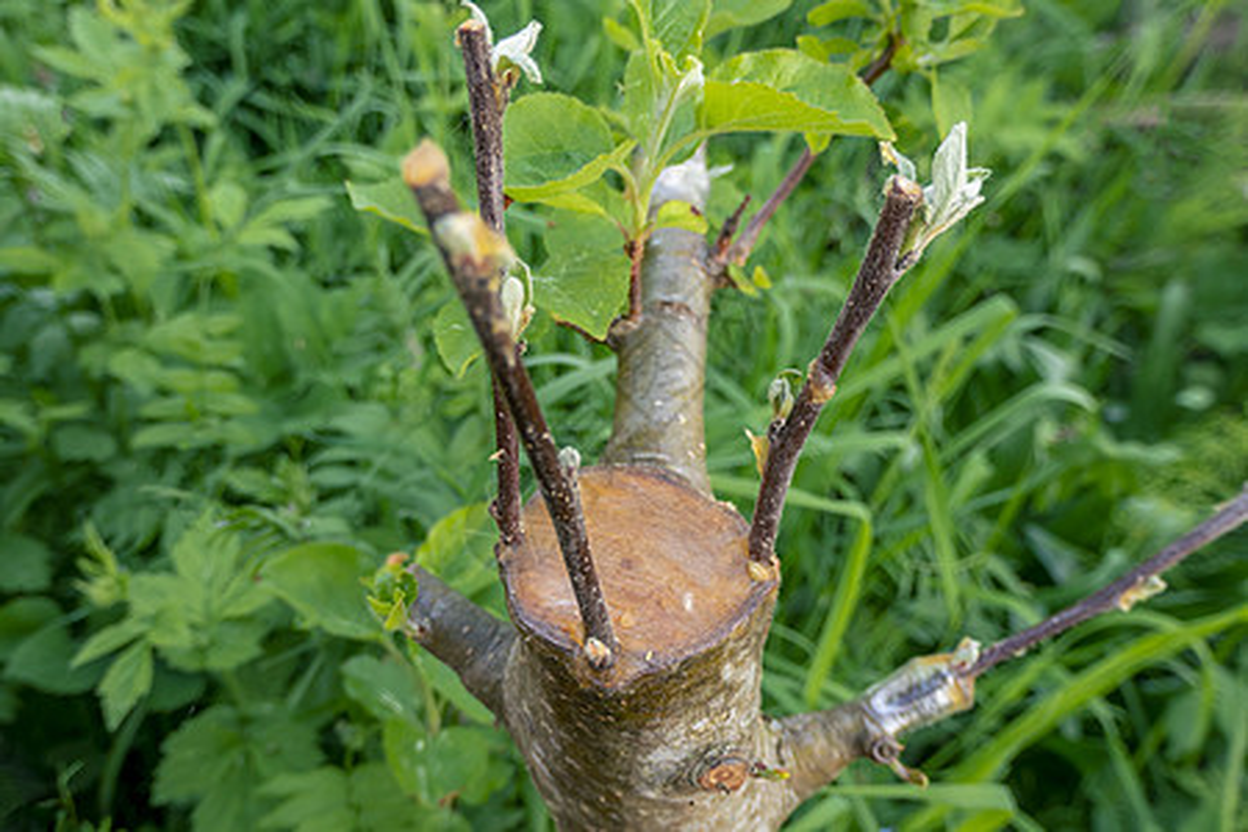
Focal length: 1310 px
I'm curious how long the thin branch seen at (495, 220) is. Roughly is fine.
From one end to the other, the thin branch seen at (495, 220) is roughly 0.13 m.
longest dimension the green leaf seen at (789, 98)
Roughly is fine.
The longest side of the green leaf seen at (789, 98) is approximately 0.05 m.
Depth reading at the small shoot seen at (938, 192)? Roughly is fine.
The small shoot seen at (938, 192) has a depth from the camera of 0.30 m.
